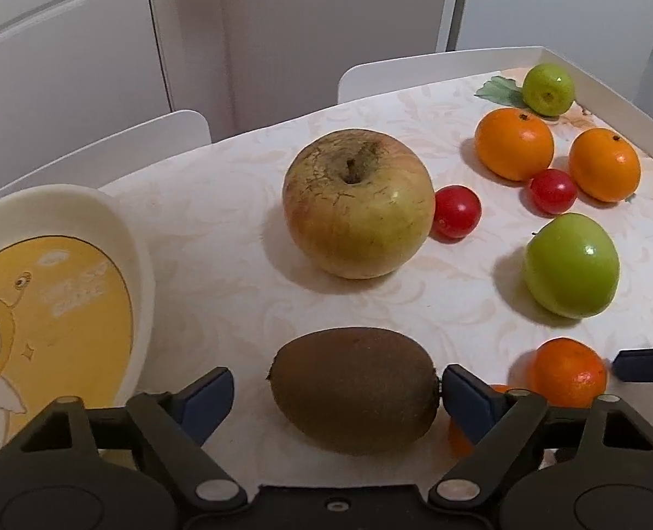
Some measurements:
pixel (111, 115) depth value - 994 mm
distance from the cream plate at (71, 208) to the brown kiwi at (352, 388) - 190 mm
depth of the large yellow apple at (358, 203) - 168 mm
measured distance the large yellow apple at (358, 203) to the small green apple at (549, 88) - 275 mm
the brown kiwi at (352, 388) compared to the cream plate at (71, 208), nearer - The brown kiwi
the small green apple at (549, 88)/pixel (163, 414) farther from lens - The small green apple at (549, 88)
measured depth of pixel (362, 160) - 178 mm
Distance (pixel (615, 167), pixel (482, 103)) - 147 mm
